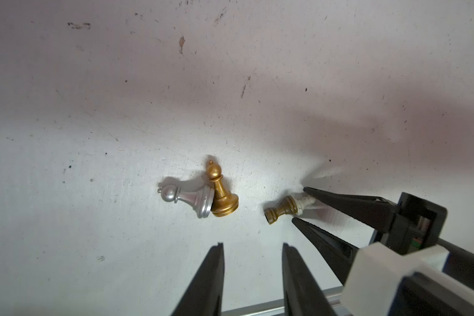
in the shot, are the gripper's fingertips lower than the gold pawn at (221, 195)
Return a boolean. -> True.
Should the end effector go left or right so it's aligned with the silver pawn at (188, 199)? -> Left, I think.
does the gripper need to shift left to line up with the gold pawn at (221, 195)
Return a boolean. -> true
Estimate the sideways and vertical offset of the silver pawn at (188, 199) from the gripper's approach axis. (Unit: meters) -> Move 0.05 meters to the left and 0.03 meters down.
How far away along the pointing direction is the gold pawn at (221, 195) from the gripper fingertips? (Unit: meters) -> That'd be 0.07 meters.
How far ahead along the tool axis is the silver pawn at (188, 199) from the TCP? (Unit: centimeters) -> Estimated 7 centimeters.
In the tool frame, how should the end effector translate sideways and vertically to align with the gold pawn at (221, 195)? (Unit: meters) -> The alignment correction needed for the gold pawn at (221, 195) in the gripper frame is 0.02 meters to the left and 0.03 meters down.
